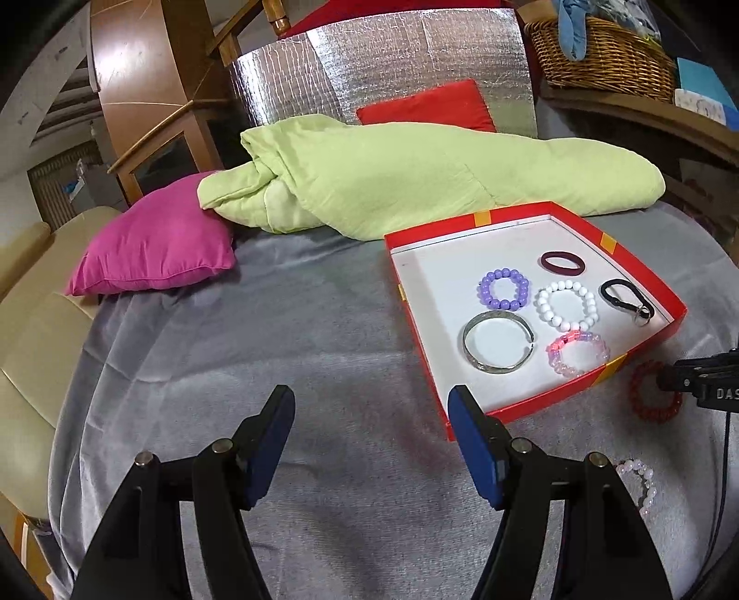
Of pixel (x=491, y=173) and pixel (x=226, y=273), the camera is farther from pixel (x=226, y=273).
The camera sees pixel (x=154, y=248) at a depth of 0.389 m.
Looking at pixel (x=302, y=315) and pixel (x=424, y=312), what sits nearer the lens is pixel (x=424, y=312).
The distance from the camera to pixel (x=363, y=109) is 0.739 m.
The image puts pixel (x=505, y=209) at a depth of 0.341 m.
